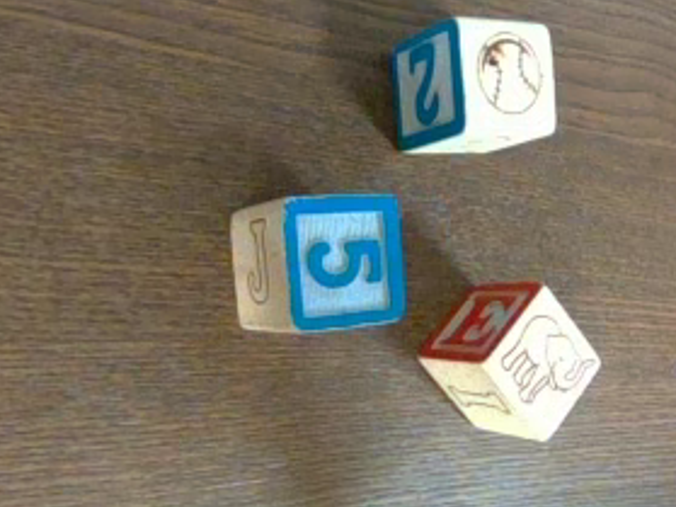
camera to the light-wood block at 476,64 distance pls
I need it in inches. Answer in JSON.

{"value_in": 8}

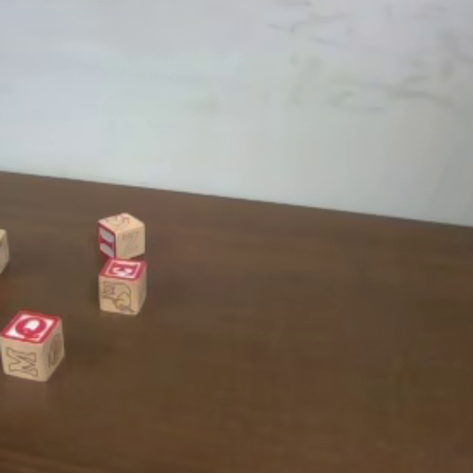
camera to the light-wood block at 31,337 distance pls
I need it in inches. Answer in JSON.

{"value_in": 14}

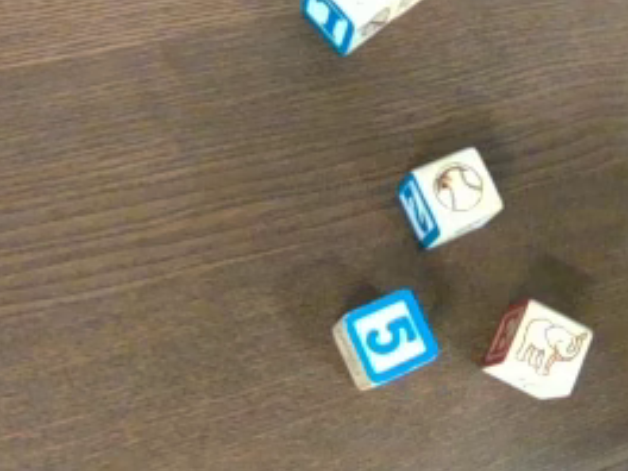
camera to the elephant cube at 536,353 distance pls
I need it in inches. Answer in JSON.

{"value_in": 12}

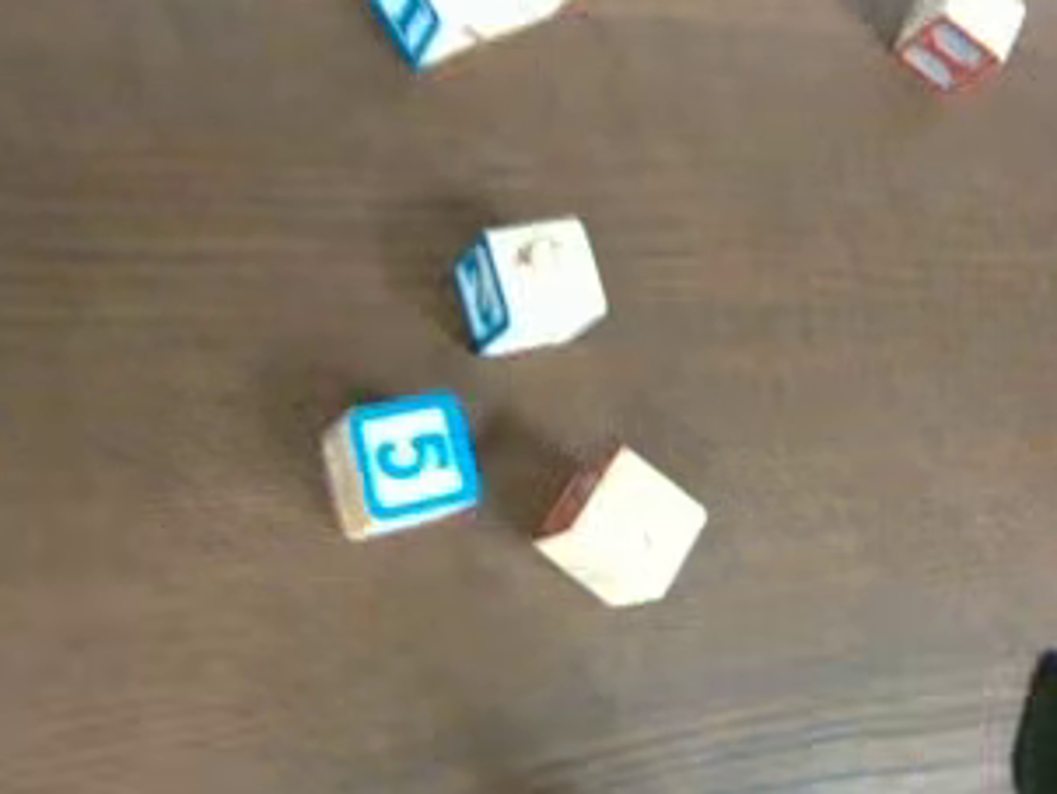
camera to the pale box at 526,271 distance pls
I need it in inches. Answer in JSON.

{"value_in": 13}

